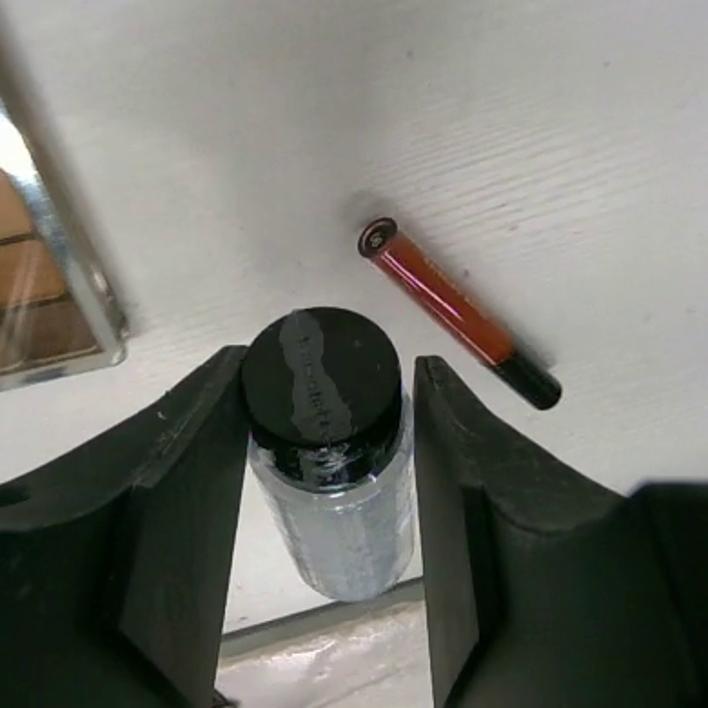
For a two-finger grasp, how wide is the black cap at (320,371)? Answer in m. 0.028
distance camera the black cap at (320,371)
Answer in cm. 13.1
